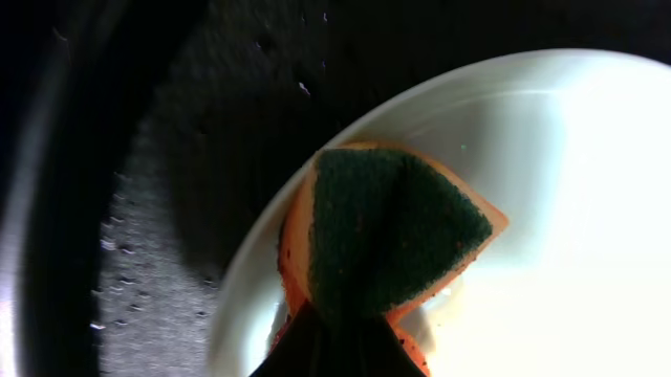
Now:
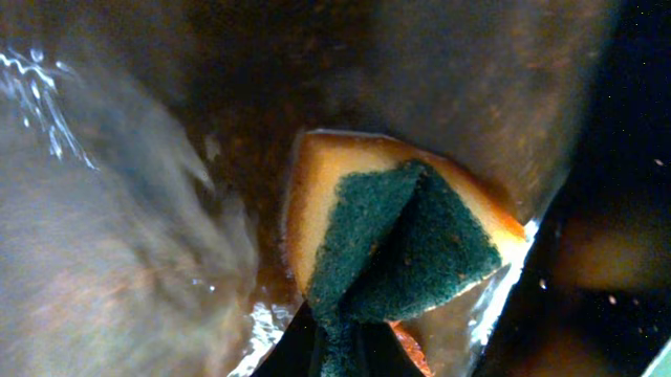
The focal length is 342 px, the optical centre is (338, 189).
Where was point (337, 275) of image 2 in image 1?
moved
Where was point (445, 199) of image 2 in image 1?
on the gripper
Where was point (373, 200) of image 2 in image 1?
moved
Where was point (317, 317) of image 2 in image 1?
on the gripper
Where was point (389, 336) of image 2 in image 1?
on the gripper
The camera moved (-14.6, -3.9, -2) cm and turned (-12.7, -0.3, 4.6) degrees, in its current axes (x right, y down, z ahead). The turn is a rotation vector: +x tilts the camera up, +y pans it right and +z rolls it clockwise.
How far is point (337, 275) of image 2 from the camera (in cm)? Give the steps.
Same point in image 1: it moved, so can't triangulate
Estimated depth ≈ 7.2 cm
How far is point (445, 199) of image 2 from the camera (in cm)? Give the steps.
Same point in image 1: it moves with the camera, so can't triangulate
Estimated depth ≈ 7.0 cm
